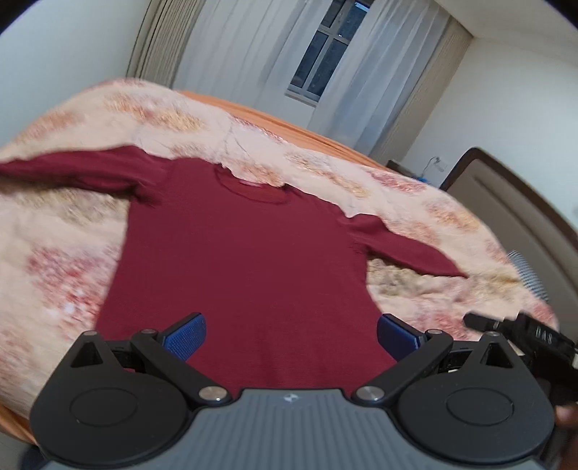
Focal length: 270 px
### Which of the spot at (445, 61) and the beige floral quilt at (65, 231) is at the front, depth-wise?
the beige floral quilt at (65, 231)

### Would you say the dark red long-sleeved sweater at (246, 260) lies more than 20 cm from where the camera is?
yep

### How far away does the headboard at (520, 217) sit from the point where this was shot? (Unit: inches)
48.7 in

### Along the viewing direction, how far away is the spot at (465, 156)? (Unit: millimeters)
1806 mm

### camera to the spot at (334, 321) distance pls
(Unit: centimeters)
35.4 cm

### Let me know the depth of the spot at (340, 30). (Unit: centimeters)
209.5 cm

